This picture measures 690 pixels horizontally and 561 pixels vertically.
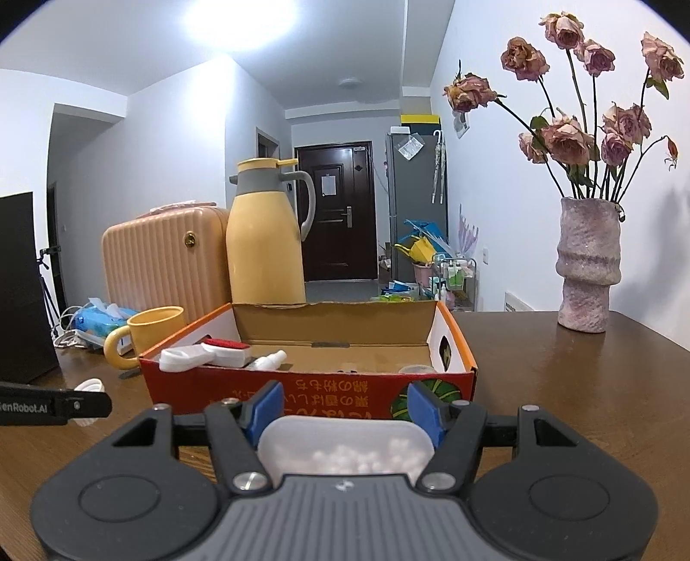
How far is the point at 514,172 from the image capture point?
1228mm

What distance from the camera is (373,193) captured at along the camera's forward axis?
14.758 ft

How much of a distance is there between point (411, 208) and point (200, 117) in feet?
7.336

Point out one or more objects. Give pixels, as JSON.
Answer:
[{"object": "bottle", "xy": [345, 448]}]

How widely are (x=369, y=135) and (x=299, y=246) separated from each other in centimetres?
448.7

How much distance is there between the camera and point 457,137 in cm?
215.7

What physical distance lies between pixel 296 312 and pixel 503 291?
1356mm

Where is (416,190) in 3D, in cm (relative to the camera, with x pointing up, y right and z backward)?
(115.3, 67.3, -285.9)

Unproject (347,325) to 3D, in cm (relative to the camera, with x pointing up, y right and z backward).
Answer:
(-2.1, 0.2, -47.9)

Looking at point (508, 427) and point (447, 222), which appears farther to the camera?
point (447, 222)

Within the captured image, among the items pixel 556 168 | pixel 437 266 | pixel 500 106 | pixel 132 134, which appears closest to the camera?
pixel 556 168

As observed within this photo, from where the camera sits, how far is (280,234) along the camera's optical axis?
0.530 m

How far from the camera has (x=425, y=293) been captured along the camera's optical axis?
8.436 feet

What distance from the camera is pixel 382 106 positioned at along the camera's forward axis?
3.929 m

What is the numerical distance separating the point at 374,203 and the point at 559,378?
4.525 m

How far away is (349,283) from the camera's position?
4758mm

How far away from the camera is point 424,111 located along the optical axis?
3.140m

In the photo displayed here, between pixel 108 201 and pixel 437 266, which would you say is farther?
pixel 108 201
